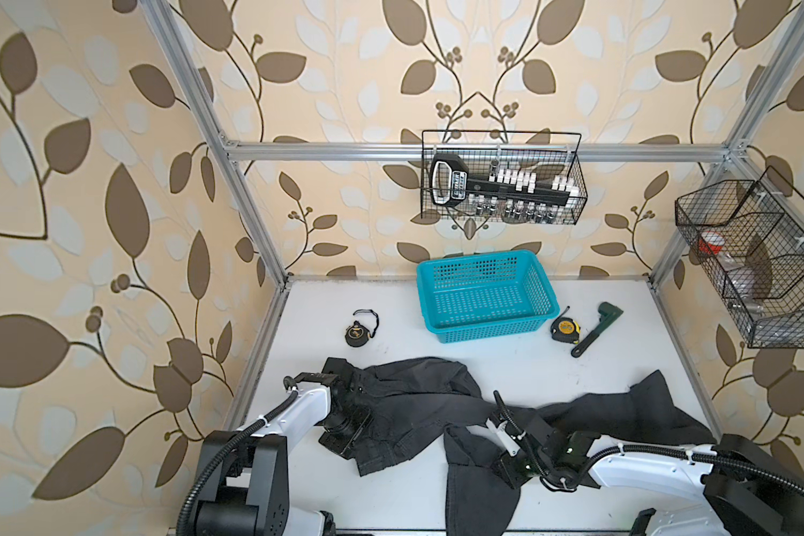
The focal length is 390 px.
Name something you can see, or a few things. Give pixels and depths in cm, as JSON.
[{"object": "teal plastic basket", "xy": [487, 295], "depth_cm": 119.2}, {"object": "dark green pipe wrench", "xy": [609, 313], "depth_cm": 112.5}, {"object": "yellow black tape measure", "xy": [565, 329], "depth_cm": 107.5}]
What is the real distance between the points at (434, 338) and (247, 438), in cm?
62.8
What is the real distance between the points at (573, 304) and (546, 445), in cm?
59.3
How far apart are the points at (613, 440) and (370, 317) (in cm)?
74.2
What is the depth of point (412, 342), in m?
1.074
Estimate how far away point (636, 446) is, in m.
0.566
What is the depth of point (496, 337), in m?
1.074
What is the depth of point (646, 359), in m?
1.045
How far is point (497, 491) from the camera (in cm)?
81.8
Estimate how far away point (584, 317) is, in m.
1.121
